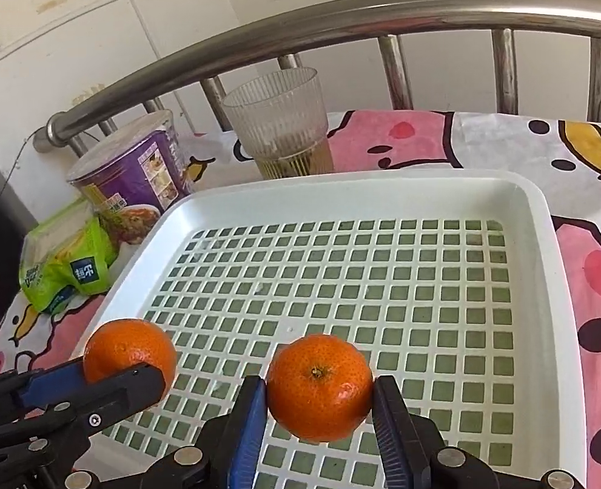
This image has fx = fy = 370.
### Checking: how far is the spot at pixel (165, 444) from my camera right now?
Around 18.6 cm.

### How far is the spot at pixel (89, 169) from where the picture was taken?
31.9 cm.

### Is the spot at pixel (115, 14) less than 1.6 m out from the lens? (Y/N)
Y.

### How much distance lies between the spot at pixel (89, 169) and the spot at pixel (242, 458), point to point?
Somewhere around 33.4 cm.

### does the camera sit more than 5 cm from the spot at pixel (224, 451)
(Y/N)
Y.

